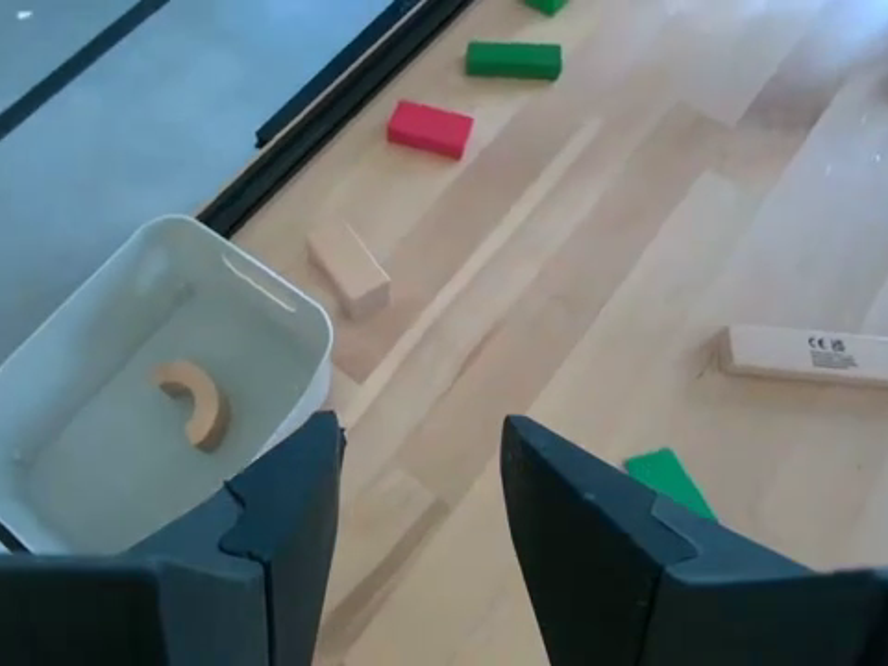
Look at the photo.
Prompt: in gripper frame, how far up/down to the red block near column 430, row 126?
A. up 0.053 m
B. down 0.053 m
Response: A.

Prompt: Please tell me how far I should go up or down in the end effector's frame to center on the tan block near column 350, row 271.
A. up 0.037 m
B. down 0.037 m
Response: B.

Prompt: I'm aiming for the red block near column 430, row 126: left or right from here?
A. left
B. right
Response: B.

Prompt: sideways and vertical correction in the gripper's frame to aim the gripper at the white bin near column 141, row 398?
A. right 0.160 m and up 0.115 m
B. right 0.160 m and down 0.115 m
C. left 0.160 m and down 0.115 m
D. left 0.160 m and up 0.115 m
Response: C.

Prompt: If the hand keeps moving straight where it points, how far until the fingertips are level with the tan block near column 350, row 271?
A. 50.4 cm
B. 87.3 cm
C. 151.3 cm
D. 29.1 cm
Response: D.

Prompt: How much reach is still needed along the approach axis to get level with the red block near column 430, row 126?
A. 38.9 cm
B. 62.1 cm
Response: A.

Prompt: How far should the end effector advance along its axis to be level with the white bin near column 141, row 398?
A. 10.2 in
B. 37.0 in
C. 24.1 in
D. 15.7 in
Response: A.

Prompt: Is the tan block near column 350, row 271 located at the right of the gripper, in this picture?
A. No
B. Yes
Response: A.

